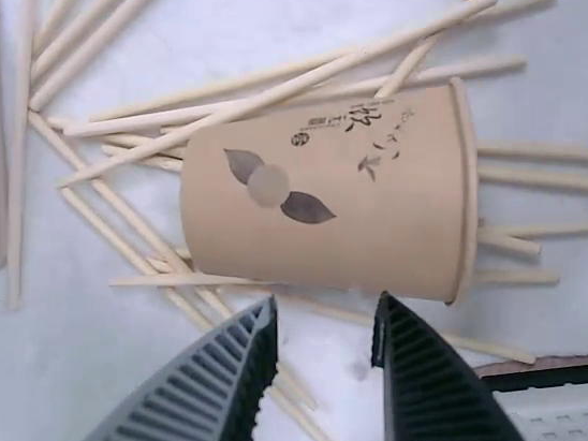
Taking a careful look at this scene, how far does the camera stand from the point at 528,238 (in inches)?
8.09

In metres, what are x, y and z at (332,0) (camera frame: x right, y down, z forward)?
(0.015, -0.088, 0.196)

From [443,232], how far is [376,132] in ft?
0.112

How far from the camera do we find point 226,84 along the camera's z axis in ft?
0.690

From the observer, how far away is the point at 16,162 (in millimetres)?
231

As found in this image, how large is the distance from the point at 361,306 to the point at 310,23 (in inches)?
4.94

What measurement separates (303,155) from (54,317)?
0.185m

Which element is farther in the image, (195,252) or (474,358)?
(474,358)

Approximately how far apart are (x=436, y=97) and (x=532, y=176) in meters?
0.082

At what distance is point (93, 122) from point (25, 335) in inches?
4.89

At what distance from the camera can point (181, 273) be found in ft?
0.771

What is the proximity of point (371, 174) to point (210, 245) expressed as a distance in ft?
0.183

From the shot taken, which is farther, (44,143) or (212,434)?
(44,143)

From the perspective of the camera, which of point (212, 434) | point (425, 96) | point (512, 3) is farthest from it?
point (512, 3)

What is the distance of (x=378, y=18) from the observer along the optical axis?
195 millimetres

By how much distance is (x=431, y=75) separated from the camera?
0.642 feet

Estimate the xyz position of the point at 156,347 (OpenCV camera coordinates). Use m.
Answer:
(-0.071, 0.065, 0.250)

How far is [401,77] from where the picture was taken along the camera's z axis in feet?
0.649

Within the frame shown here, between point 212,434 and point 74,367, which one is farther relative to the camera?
point 74,367

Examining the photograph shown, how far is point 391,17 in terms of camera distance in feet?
0.635

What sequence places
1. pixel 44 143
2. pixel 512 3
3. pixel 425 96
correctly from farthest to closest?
pixel 44 143 → pixel 512 3 → pixel 425 96

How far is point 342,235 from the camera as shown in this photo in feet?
0.456

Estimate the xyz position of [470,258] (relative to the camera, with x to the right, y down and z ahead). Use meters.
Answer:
(0.048, 0.010, 0.130)
